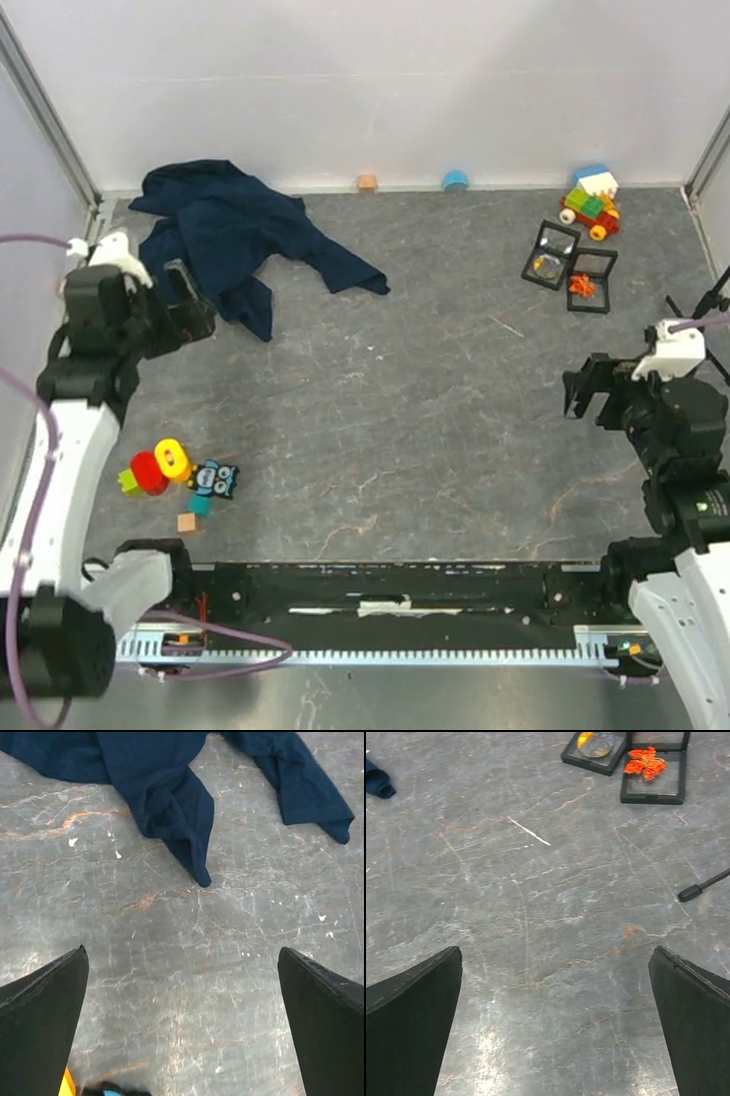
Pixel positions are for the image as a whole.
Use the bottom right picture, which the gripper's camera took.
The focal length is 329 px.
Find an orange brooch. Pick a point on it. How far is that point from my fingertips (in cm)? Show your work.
Where the fingertips would meet: pixel (555, 952), depth ≈ 15.0 cm
Orange brooch: pixel (646, 762), depth ≈ 36.9 cm
Forward = object depth − fingertip depth = 36.9 − 15.0 = 21.9 cm
Right of the fingertips ≈ 10.1 cm
Down from the fingertips ≈ -18.9 cm
Total distance = √(forward² + right² + down²) = √(21.9² + 10.1² + (-18.9)²) = 30.6 cm
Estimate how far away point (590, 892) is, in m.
0.344
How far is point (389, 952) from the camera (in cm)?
36.0
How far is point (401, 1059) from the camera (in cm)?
9.1
